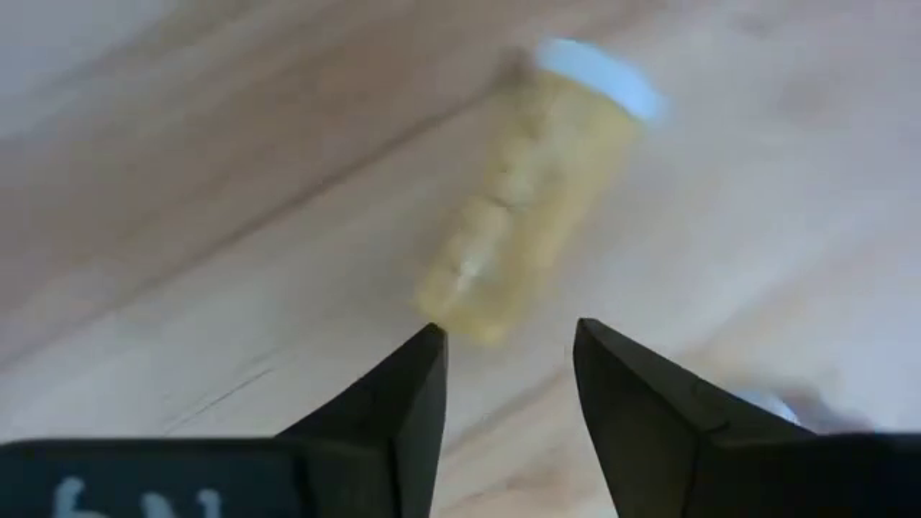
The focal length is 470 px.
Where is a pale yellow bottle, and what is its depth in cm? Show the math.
Location: (586, 101)
Endpoints: (456, 332), (610, 59)
Size in the image = √((610 - 456)² + (332 - 59)²) = 313 px
Actual size ≈ 7.6 cm
Distance = focal length · actual size / size in the image = 470 · 7.6 / 313 = 11.4 cm
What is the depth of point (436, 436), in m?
0.091
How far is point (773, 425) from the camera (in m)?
0.059
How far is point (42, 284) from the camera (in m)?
0.090
